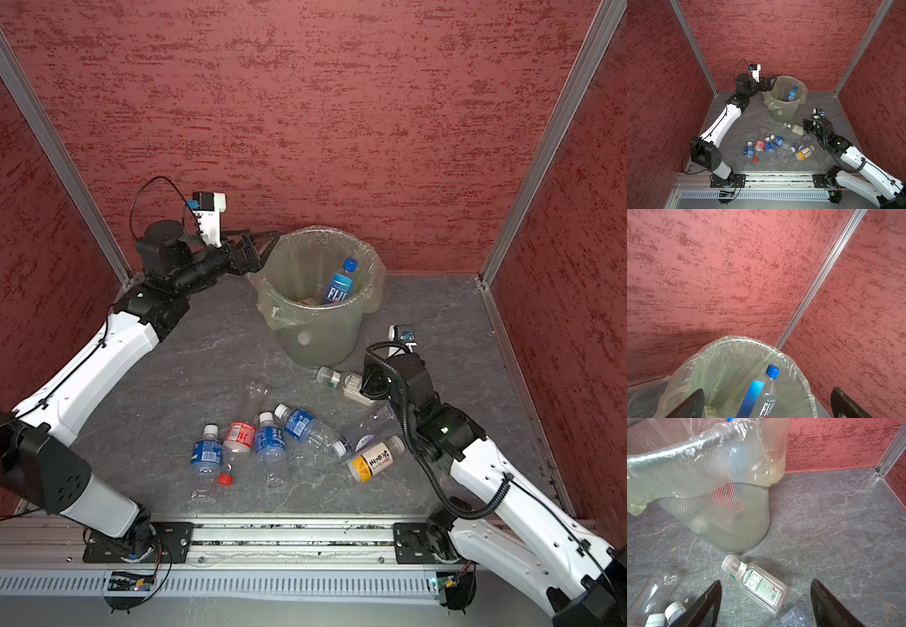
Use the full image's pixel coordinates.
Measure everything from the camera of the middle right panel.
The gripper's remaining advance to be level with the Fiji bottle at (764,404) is 3.7 inches.
